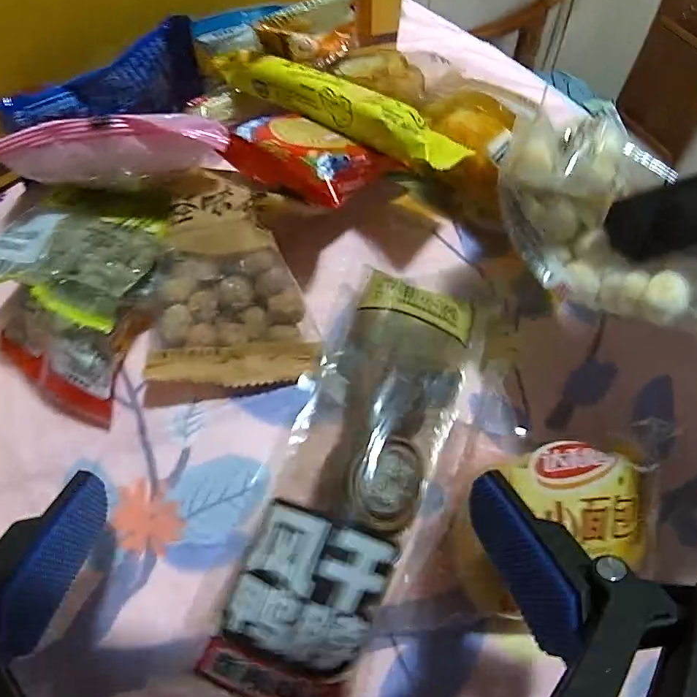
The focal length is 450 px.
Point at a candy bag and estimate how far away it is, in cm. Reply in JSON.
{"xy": [231, 311], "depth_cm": 15.6}
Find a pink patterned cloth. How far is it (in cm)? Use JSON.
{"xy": [446, 690], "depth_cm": 10.8}
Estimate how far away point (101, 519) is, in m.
0.109
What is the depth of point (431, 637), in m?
0.118
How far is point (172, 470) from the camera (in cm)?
15.0
